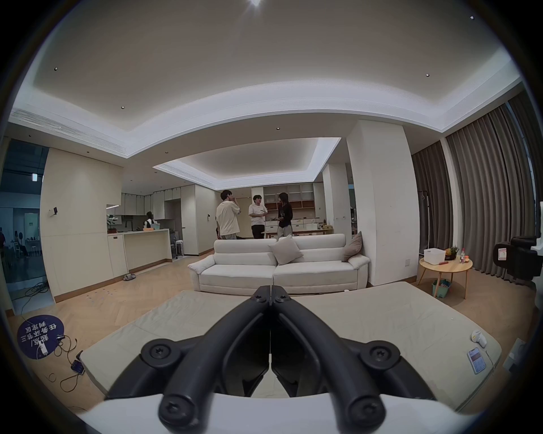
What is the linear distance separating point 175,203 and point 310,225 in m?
4.912

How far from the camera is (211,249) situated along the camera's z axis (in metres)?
5.729

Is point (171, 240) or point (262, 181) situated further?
point (262, 181)

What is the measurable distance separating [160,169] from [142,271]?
2.490 m

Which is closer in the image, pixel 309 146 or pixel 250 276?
pixel 250 276

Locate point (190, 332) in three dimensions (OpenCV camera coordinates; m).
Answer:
(-0.451, 0.642, 0.671)

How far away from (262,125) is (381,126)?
1710 millimetres

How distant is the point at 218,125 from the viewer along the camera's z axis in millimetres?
1840

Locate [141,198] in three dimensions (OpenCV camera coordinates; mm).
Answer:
(-5400, -801, 5243)

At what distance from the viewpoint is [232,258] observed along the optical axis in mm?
2671

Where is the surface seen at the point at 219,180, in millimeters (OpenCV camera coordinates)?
(-2070, -1448, 6007)

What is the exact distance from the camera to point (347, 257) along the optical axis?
2.131 m

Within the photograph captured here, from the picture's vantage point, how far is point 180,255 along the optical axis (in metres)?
4.851

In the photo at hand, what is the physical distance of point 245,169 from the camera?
15.954ft

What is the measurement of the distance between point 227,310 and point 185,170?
4.215 meters

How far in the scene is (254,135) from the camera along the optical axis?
222.5 cm

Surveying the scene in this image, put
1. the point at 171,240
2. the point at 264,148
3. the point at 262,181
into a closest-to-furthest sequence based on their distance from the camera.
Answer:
1. the point at 264,148
2. the point at 171,240
3. the point at 262,181

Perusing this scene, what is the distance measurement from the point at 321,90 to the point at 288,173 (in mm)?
3930

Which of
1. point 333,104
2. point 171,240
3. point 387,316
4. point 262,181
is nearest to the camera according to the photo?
point 387,316

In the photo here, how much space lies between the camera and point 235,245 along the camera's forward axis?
275.9 cm

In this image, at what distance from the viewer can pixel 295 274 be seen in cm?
201.0

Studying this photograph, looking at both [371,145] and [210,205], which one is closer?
[371,145]

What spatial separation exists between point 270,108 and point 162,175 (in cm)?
335.4
